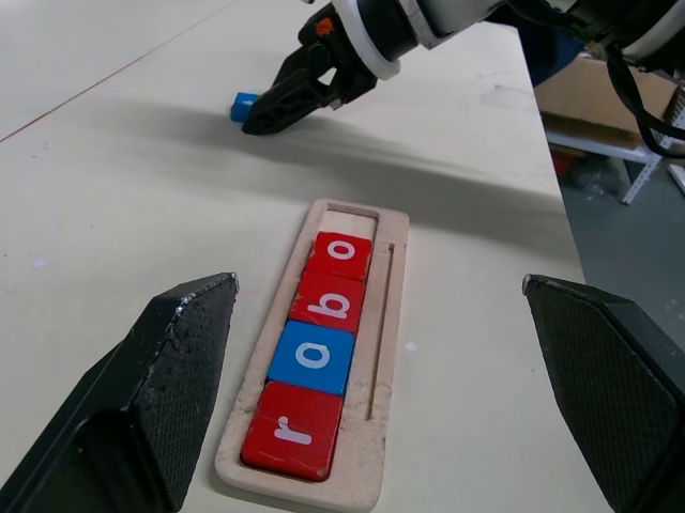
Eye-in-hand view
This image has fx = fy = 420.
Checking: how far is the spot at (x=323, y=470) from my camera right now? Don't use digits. Six inches
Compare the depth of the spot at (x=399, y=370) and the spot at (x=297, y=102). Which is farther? The spot at (x=297, y=102)
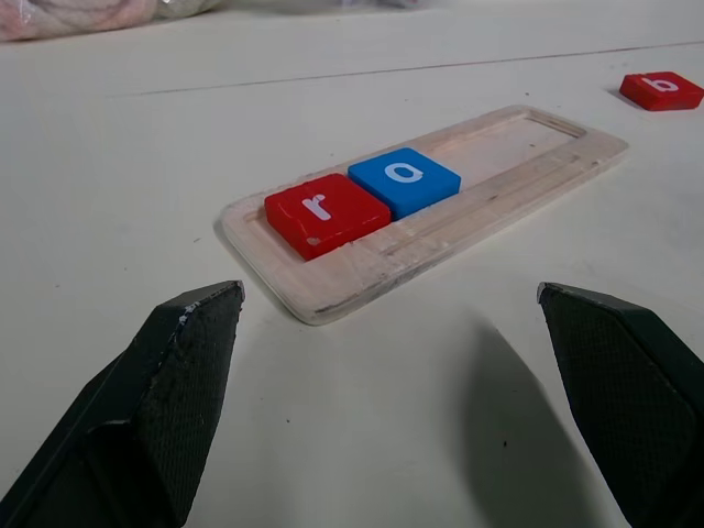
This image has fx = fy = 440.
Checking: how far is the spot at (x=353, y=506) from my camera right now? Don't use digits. Three inches
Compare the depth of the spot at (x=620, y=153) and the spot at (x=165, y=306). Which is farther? The spot at (x=620, y=153)
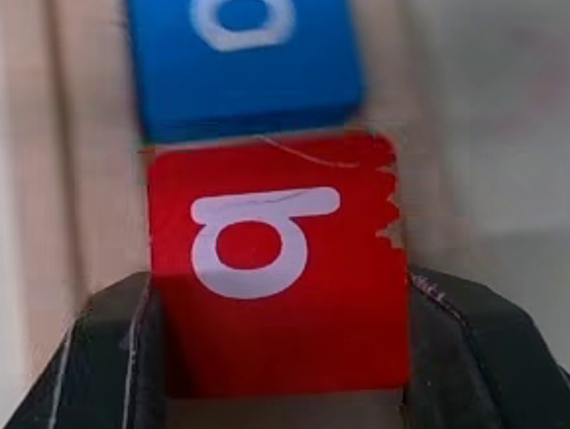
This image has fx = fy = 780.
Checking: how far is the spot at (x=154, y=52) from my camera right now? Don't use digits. Four inches
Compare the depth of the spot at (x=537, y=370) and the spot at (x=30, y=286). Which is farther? The spot at (x=30, y=286)
